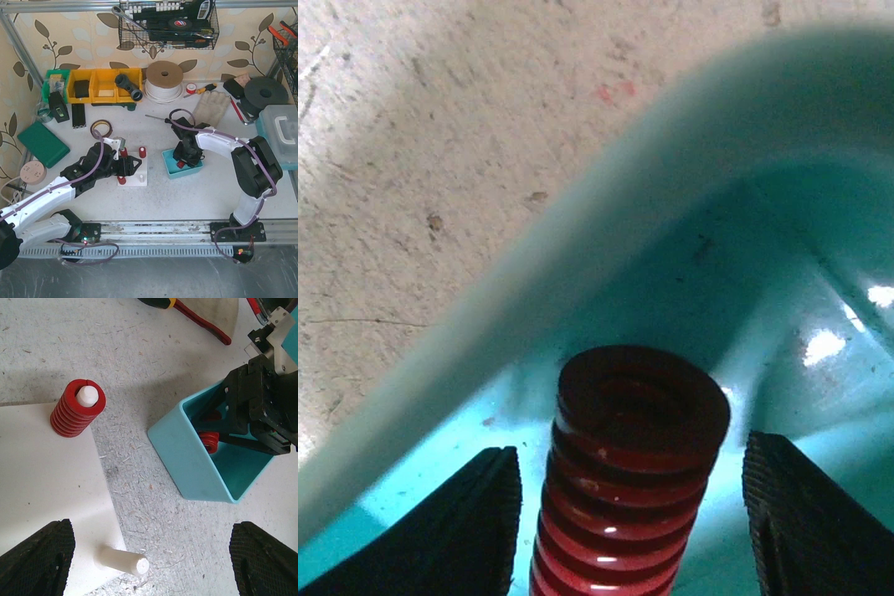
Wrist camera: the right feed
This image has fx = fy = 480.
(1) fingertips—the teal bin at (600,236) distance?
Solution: The gap is 4.5 centimeters.
